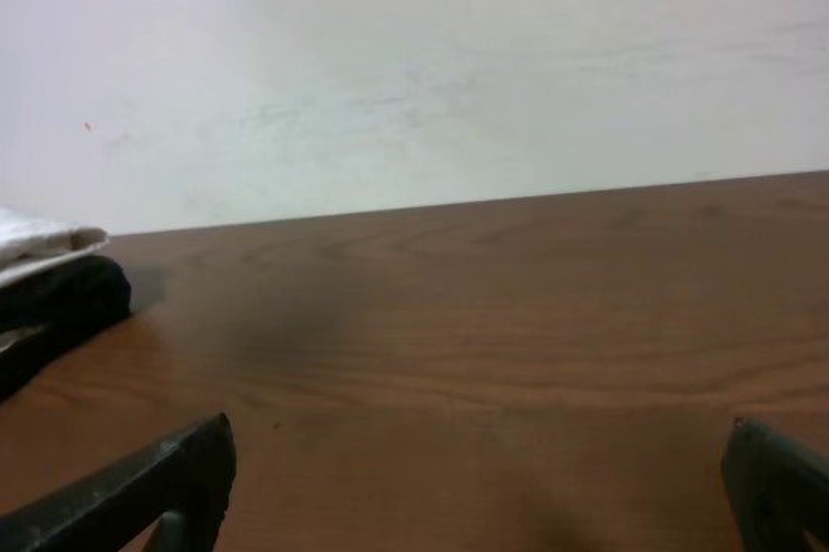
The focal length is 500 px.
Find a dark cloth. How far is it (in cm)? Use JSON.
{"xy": [71, 299], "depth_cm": 48.3}
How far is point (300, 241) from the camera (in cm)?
62.7
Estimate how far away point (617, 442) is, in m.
0.289
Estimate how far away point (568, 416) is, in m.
0.312
